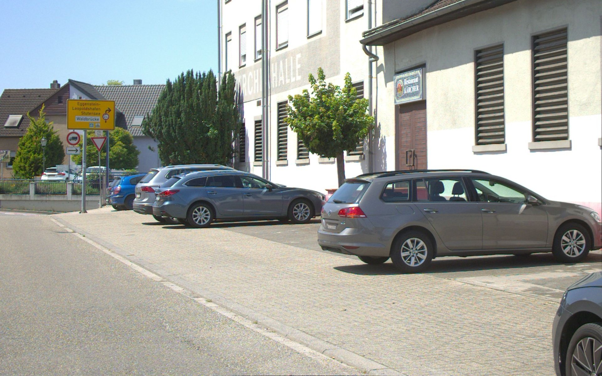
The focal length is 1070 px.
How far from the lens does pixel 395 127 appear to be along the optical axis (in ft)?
91.1

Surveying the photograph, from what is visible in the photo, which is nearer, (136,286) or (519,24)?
(136,286)

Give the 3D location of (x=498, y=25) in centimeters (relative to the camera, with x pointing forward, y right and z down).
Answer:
(2220, 412, -325)

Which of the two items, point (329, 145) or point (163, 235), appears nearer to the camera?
point (163, 235)

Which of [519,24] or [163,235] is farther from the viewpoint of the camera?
[163,235]

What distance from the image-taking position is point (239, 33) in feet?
146

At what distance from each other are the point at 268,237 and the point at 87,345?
13.8 metres

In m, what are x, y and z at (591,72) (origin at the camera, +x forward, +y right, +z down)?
(18.90, 5.15, -1.95)

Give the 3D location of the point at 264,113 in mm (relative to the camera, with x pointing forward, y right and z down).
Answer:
(40483, -1293, -2650)

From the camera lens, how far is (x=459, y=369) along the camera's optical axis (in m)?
8.40

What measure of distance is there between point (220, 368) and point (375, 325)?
8.45 feet

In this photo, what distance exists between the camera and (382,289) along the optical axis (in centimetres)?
1374

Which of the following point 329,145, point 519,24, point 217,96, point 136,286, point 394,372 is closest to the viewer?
point 394,372

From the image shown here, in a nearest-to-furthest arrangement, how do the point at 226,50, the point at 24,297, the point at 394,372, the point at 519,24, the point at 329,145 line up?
the point at 394,372 → the point at 24,297 → the point at 519,24 → the point at 329,145 → the point at 226,50

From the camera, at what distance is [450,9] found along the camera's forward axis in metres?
23.0

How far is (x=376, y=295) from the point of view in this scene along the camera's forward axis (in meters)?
13.1

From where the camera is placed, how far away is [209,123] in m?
41.2

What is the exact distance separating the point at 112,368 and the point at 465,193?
8733 mm

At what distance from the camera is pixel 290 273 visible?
15.8 m

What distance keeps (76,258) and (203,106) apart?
22.6 m

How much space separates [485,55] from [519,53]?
62.8 inches

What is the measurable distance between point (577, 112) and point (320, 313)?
942cm

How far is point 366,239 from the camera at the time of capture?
1545 cm
